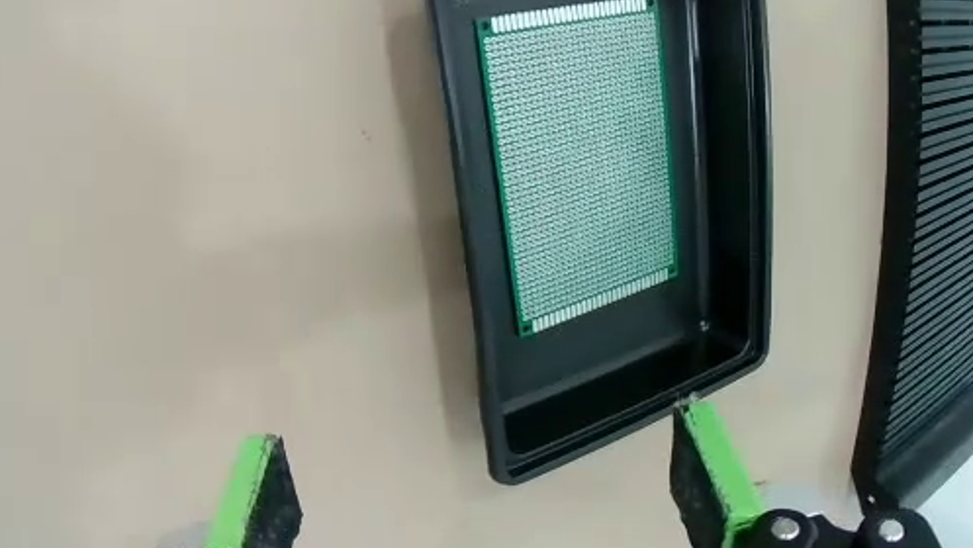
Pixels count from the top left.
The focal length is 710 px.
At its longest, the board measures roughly 11.4 cm.
